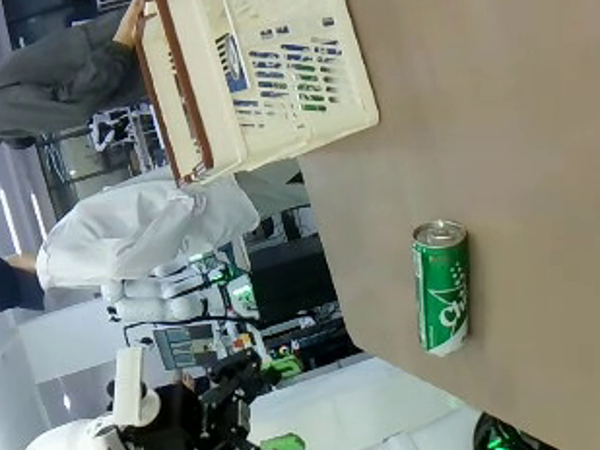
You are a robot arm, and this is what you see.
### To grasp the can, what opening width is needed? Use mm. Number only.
50

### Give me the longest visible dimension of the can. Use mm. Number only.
139

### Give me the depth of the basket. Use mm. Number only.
707

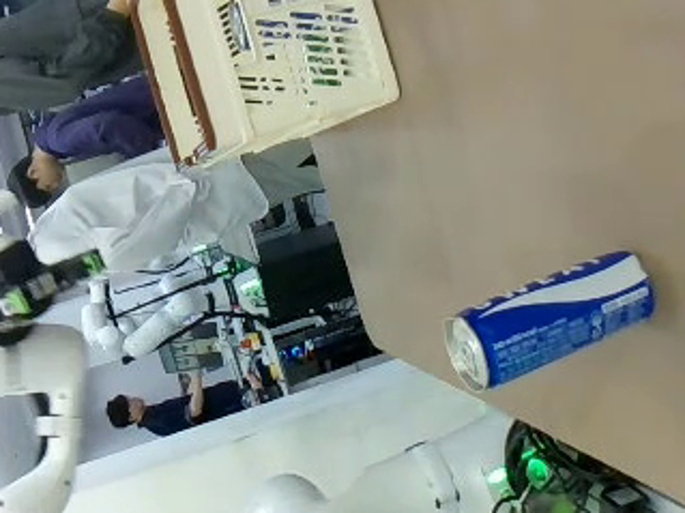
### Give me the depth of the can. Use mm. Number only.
462

